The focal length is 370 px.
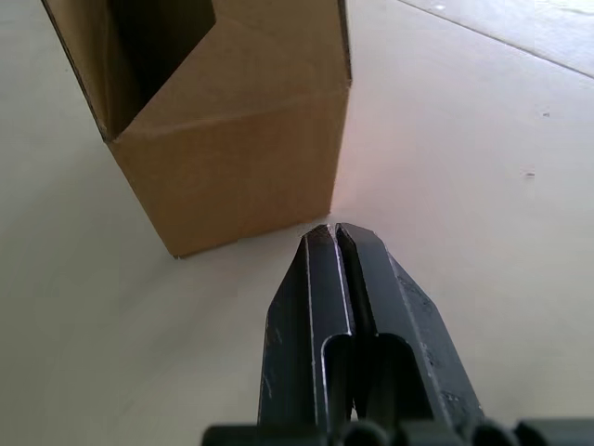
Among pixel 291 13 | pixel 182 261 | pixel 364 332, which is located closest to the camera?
pixel 364 332

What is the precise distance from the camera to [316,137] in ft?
0.340

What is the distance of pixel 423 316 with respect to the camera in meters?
0.064

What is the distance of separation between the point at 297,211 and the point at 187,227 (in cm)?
3.7

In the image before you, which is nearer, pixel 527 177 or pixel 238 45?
pixel 238 45

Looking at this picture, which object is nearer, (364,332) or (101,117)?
(364,332)

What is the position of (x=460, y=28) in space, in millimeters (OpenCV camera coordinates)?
(100, -118, 221)

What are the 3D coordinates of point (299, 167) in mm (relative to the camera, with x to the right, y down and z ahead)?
(0, -16, 111)

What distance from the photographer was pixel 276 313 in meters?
0.066

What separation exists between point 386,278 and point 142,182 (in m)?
0.069

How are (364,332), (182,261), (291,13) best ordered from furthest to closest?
1. (182,261)
2. (291,13)
3. (364,332)

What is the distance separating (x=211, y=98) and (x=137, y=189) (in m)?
0.033

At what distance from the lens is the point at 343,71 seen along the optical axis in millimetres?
92

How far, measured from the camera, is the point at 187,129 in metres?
0.090

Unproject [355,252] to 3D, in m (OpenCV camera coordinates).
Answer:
(0.012, 0.006, 0.075)

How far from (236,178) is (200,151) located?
14mm

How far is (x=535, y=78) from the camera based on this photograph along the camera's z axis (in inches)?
7.40

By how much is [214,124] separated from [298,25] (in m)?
0.031

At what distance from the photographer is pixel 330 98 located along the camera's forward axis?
0.317ft

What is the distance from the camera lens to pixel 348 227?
0.087m

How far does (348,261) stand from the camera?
75 millimetres

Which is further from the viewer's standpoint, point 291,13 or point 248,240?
point 248,240

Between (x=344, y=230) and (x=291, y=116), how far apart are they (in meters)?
0.035
